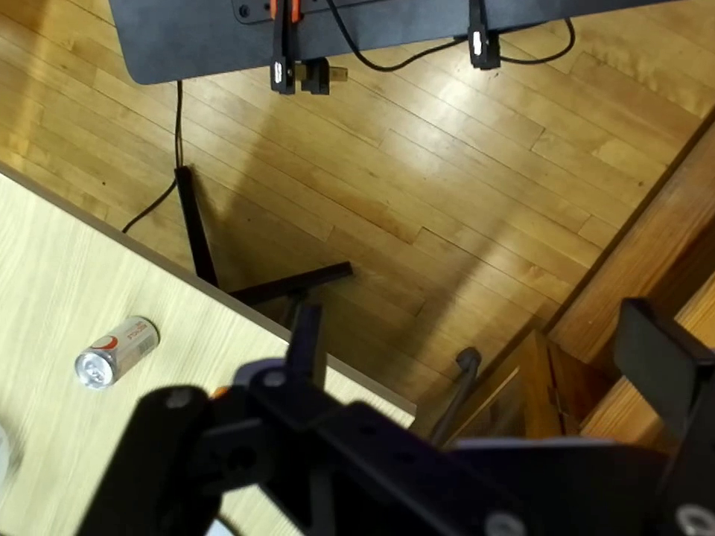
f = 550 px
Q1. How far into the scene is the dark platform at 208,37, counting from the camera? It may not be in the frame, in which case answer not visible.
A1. Somewhere near 0.7 m.

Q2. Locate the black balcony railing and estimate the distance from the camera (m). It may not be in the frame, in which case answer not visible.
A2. not visible

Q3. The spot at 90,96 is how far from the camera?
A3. Approximately 1.3 m.

